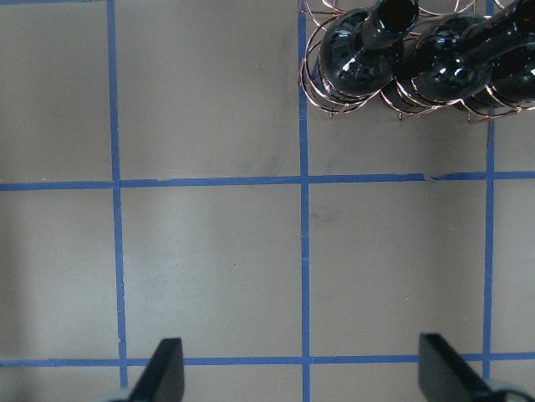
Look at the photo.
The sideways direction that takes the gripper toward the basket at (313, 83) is right.
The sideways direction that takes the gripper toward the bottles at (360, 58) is right.
